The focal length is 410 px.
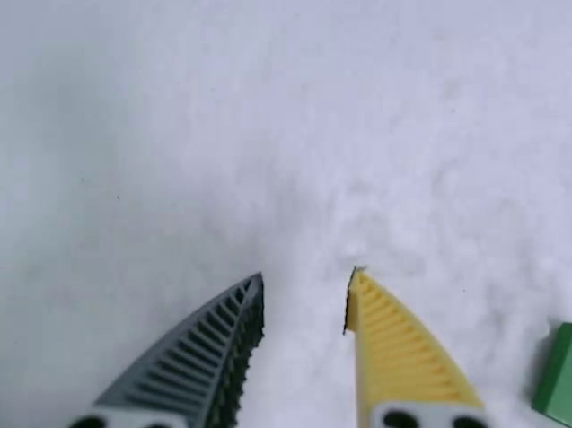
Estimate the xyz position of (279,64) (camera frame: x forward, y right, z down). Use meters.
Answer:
(0.173, -0.003, -0.064)

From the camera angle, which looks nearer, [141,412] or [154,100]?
[141,412]

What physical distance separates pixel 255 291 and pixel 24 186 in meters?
0.118

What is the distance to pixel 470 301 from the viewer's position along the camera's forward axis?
16.1 cm

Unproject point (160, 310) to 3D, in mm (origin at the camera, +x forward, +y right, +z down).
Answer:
(164, -51, 39)

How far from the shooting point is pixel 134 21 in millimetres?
180

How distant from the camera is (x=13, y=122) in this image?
0.175m

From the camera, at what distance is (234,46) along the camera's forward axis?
175 mm

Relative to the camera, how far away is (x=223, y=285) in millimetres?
164

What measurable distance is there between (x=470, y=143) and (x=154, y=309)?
0.144m

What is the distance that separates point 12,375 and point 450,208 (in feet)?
0.623

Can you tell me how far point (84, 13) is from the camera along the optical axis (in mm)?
181

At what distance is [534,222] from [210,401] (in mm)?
142

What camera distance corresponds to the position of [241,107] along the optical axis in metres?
0.171

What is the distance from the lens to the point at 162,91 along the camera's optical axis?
6.85 inches

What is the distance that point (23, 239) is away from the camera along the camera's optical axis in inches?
6.67

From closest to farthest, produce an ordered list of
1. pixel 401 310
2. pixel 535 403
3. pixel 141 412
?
pixel 141 412 < pixel 401 310 < pixel 535 403

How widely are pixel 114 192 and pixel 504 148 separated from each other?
0.160 meters

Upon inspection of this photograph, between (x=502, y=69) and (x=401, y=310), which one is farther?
(x=502, y=69)

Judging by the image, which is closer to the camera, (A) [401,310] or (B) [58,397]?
(A) [401,310]

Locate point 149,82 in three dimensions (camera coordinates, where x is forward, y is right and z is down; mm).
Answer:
(175, -59, -57)

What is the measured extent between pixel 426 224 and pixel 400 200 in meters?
0.014

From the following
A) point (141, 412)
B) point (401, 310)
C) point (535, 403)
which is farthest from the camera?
point (535, 403)
